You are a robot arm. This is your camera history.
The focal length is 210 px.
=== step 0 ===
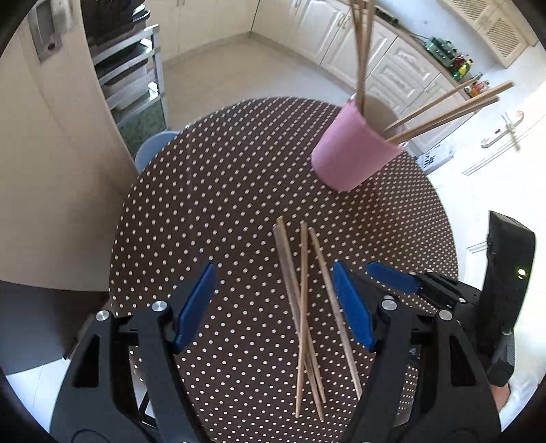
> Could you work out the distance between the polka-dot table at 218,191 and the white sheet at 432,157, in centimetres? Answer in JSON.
{"estimate_cm": 131.0}
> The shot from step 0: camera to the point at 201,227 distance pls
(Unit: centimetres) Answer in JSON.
{"estimate_cm": 20.9}
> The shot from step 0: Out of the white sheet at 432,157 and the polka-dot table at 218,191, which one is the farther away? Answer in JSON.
{"estimate": "white sheet"}
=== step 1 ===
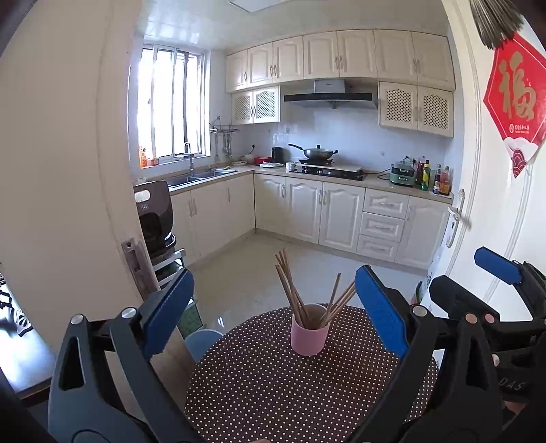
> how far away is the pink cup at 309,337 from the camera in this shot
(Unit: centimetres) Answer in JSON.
{"estimate_cm": 36.9}
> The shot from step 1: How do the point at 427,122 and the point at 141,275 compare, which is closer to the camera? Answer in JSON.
{"estimate": "point at 141,275"}
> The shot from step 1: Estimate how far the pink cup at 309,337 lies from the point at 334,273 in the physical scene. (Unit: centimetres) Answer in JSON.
{"estimate_cm": 151.0}
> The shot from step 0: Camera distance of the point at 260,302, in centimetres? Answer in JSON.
{"estimate_cm": 19.9}
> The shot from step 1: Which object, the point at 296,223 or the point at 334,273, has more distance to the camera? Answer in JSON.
{"estimate": "point at 296,223"}
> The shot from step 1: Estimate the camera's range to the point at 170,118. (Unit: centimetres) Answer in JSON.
{"estimate_cm": 196.8}
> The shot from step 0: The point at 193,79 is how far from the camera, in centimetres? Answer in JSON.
{"estimate_cm": 118.3}
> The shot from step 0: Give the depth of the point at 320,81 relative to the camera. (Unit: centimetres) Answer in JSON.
{"estimate_cm": 151.3}
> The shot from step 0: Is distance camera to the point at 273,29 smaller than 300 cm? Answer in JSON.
{"estimate": true}
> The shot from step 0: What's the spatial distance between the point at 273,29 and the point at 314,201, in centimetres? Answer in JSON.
{"estimate_cm": 203.6}
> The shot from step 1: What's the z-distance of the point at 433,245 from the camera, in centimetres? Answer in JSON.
{"estimate_cm": 146.2}
